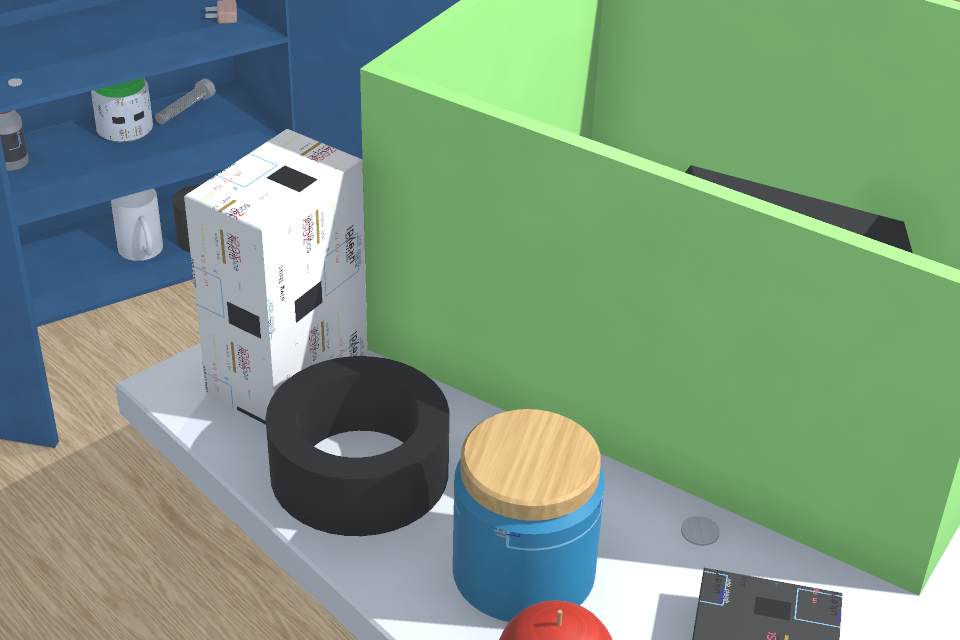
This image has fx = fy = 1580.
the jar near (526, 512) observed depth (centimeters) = 84.5
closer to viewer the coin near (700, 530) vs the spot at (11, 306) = coin near (700, 530)
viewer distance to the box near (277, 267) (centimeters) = 95.4
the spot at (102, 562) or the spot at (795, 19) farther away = spot at (102, 562)
